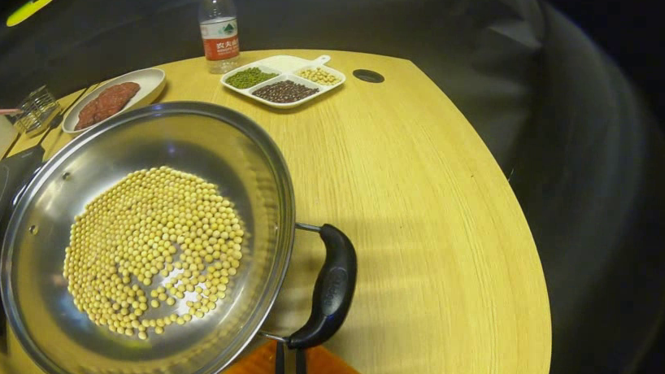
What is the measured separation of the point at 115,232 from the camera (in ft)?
0.571

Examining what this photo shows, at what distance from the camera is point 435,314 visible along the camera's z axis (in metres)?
0.173

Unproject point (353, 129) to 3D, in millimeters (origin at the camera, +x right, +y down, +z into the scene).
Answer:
(27, -78, 307)

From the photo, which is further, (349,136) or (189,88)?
(189,88)

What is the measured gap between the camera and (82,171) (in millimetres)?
180

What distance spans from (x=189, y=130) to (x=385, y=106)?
26.0 cm

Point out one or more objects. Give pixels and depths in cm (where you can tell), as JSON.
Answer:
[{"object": "pot", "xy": [143, 250], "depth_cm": 16.7}, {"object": "water bottle", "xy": [219, 28]}]

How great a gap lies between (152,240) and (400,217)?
0.219m

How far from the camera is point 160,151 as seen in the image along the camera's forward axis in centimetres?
21.8

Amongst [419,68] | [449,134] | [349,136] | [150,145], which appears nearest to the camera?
[150,145]

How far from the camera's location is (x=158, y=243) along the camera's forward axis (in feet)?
0.574

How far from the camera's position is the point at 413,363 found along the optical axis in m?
0.144

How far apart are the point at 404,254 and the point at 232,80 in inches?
14.21

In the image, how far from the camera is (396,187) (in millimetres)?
253

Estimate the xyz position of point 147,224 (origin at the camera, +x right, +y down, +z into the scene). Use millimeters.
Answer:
(-161, 31, 185)

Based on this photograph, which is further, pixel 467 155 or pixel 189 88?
pixel 189 88

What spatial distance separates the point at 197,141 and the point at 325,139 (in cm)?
13.6

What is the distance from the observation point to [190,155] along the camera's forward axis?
217 millimetres
